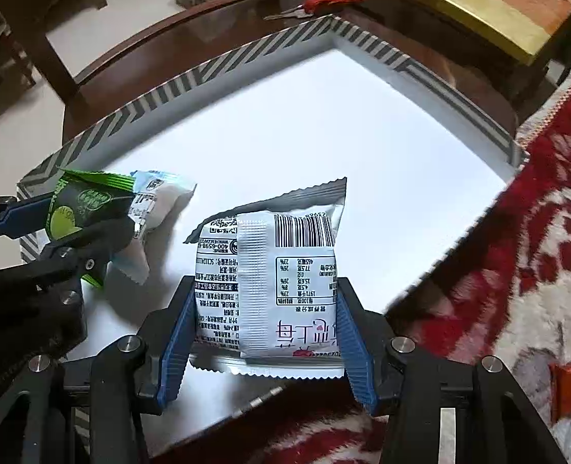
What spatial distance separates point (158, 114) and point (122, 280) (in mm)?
137

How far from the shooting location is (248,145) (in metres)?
0.227

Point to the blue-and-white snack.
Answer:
[160,198]

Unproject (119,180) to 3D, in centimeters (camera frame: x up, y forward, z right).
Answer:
(2.4, 13.3, -7.8)

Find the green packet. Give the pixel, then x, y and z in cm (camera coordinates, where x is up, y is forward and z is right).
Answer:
(79,203), at (1.2, 12.9, -9.9)

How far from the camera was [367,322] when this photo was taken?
90mm

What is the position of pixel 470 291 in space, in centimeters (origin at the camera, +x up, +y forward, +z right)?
(-4.2, 18.8, 12.8)

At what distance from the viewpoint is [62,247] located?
4.11 inches

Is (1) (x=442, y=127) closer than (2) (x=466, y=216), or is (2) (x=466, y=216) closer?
(2) (x=466, y=216)

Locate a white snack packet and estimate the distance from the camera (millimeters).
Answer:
(268,280), 105 millimeters

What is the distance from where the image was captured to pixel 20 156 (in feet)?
2.704

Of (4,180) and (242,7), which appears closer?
(242,7)

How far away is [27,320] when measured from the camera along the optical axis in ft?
0.228

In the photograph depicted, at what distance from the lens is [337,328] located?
0.345ft

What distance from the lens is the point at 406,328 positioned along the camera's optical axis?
7.08 inches

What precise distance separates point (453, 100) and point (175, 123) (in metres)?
0.226

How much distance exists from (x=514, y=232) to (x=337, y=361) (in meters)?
0.191

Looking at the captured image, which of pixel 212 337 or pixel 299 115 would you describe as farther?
pixel 299 115

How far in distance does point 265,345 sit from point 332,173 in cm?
14.1

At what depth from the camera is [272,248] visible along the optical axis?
10.5 cm
